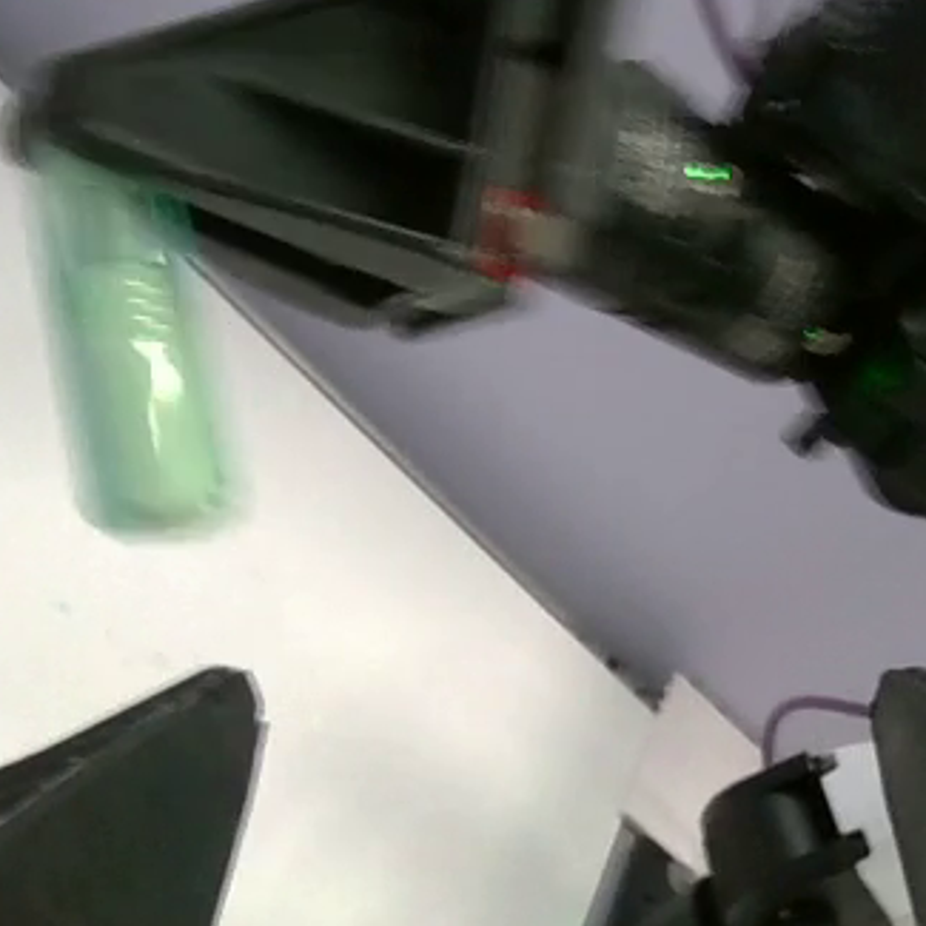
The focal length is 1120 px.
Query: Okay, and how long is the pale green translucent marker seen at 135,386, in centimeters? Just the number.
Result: 6.8
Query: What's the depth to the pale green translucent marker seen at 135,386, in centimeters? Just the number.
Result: 19.7
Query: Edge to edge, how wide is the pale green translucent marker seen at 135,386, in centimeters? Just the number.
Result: 2.6
